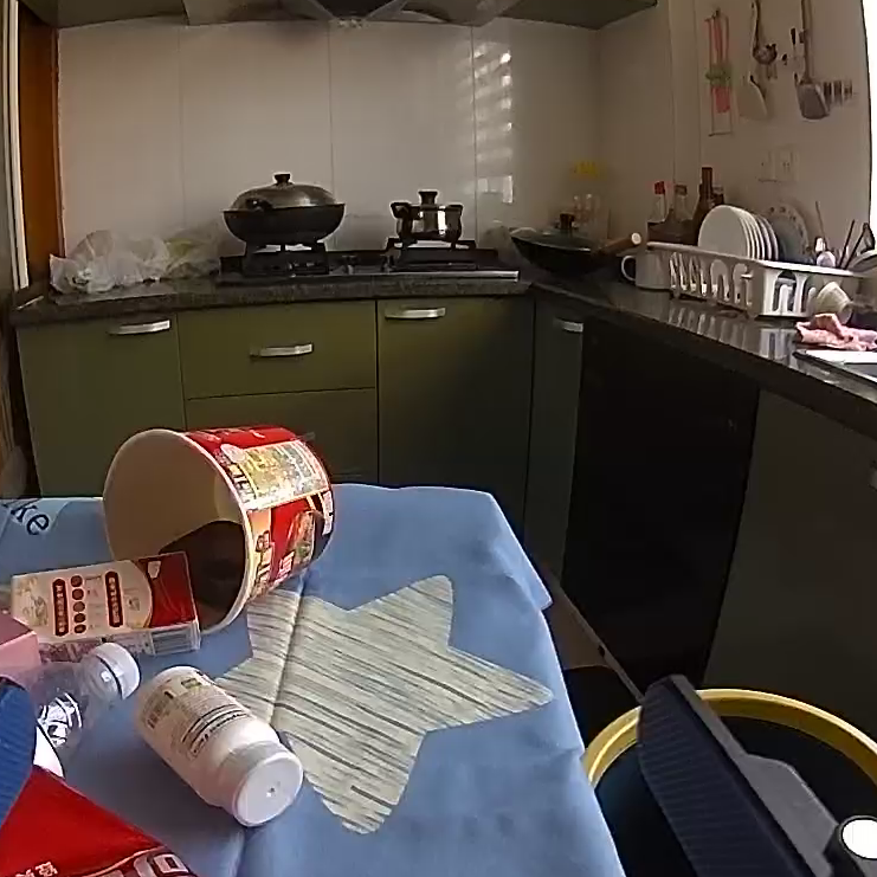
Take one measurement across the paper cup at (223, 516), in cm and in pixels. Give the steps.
Real size ≈ 12.1 cm
Edge pixels: (160, 429), (274, 586)
Size in the image = √((274 − 160)² + (586 − 429)²) = 194 px
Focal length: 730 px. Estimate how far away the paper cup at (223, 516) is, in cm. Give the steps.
Distance from the camera = focal length × real size ÷ size in the image = 730 × 12.1 ÷ 194 = 45.5 cm
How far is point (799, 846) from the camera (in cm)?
6.5
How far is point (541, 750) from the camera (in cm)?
34.5
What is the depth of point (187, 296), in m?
1.627
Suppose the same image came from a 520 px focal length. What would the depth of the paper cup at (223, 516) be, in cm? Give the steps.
Distance from the camera = focal length × real size ÷ size in the image = 520 × 12.1 ÷ 194 = 32.4 cm
